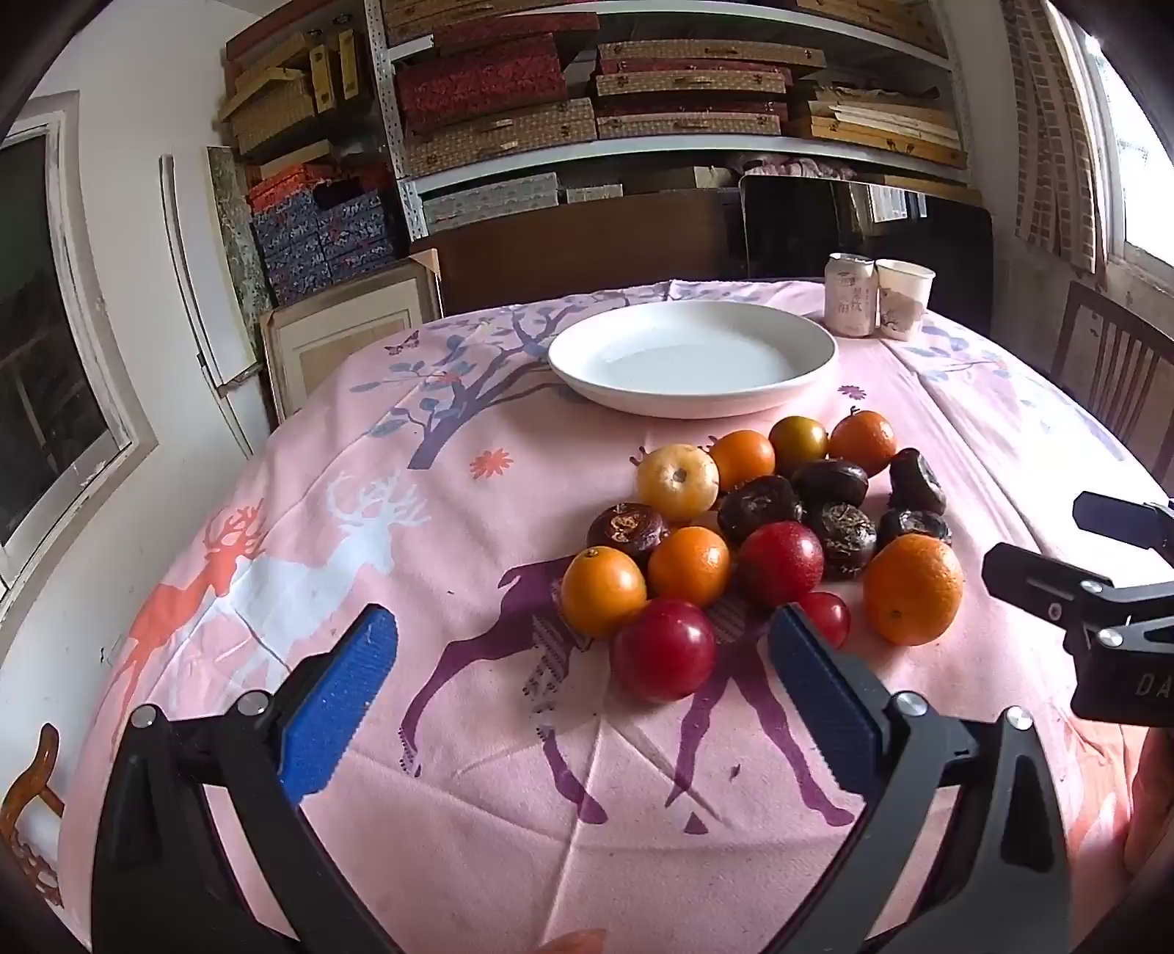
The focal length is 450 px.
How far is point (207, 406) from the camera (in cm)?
99.5
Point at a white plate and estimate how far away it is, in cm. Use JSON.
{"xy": [662, 359], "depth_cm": 41.1}
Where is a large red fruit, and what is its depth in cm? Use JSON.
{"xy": [666, 650], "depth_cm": 14.7}
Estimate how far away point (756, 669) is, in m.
0.16
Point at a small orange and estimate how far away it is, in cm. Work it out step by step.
Location: (690, 564)
Edge pixels: (652, 554), (730, 574)
Size in the image = sqrt((730 - 652)^2 + (574 - 554)^2) = 81 px
Real size ≈ 3.5 cm
Depth = focal length * real size / size in the image = 450 * 3.5 / 81 = 19.4 cm
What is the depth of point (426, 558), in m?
0.25
